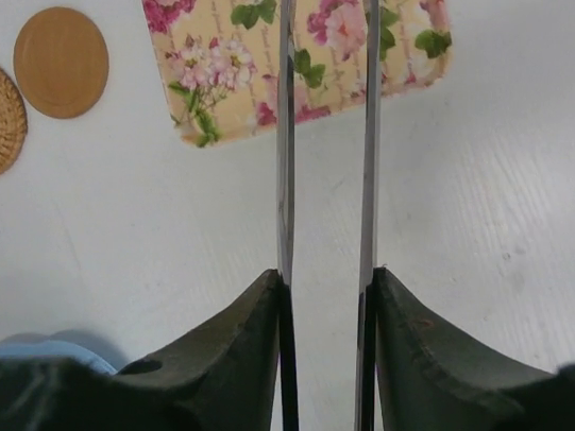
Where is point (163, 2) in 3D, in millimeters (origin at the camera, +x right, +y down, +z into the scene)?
(-96, -167, 370)

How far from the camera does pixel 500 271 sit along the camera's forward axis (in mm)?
316

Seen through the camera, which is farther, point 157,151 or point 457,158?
point 157,151

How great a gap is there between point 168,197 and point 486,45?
0.272 meters

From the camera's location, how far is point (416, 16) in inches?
12.32

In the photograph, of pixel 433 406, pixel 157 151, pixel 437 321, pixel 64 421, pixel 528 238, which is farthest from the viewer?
pixel 157 151

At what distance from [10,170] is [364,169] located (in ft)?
1.067

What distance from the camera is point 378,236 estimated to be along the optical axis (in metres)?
0.341

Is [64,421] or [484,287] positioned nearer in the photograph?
[64,421]

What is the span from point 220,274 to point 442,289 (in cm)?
17.9

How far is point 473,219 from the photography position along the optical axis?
318mm

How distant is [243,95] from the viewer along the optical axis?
0.359 m

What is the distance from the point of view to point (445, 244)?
32.6cm

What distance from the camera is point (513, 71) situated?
0.299 metres

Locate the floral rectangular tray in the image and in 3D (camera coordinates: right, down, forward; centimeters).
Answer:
[200,59], at (-6.7, -12.1, 36.7)

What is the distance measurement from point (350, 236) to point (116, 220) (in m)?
0.206

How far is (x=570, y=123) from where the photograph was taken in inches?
11.47

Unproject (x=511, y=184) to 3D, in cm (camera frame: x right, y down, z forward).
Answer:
(15.7, -2.2, 30.8)
